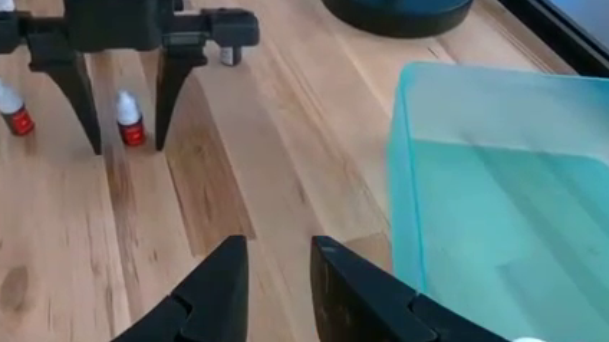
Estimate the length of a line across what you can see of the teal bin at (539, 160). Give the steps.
True size ~ 16.8 cm
Opposite edges: (531, 336), (553, 77)
Size in the image = sqrt((553 - 531)**2 + (336 - 77)**2) = 260 px
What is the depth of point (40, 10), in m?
0.45
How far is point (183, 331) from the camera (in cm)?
6.4
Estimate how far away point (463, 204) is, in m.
0.32
